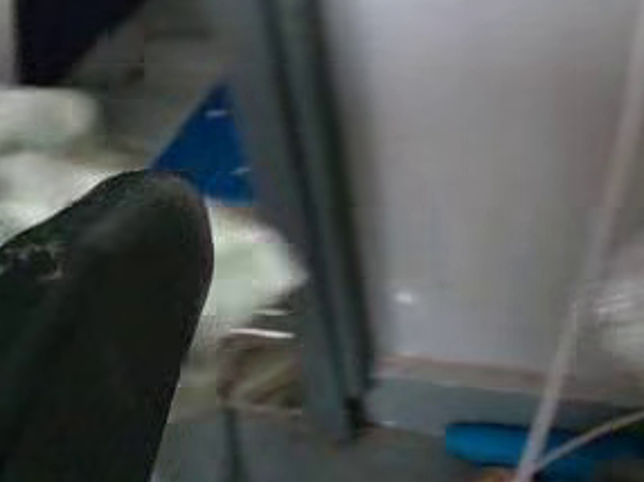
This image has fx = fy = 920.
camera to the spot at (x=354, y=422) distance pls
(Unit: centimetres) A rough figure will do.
106cm.
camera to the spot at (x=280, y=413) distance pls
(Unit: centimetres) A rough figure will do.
109cm.
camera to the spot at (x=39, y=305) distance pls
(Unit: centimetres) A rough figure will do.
7cm.
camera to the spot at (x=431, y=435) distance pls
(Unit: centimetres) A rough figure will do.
105cm.
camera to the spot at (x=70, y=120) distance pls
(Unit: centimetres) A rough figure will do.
32cm.
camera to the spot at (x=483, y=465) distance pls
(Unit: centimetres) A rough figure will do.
99cm.
